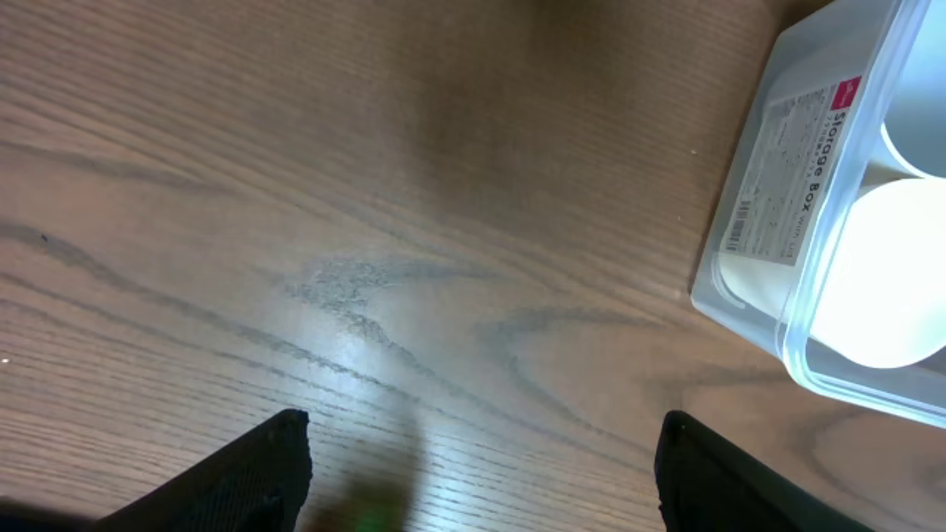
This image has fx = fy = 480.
In the gripper frame, what is the left/right and up/down move toward the container at (809,176)? No need to be exact.
Answer:
right by 131 mm, then up by 22 mm
the depth at the container at (809,176)? No need to be exact.
Answer:
approximately 190 mm
